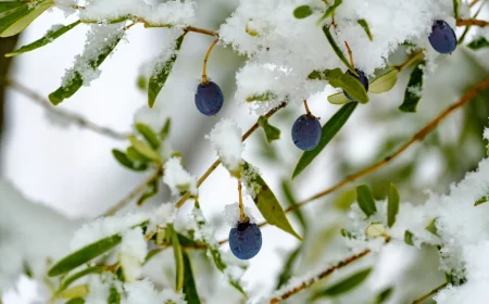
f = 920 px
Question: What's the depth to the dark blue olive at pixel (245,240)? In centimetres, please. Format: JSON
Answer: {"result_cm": 41.8}

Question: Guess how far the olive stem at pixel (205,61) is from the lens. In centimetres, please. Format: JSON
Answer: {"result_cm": 41.3}

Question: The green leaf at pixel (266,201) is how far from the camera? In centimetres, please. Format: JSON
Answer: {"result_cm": 41.5}

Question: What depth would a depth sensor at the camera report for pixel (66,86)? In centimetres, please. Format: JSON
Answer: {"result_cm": 41.1}

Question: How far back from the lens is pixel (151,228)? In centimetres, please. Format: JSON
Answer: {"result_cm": 43.9}

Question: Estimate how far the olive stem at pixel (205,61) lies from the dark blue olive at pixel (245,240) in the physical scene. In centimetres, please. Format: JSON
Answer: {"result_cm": 8.3}

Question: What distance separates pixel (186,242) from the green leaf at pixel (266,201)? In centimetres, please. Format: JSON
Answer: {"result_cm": 6.7}

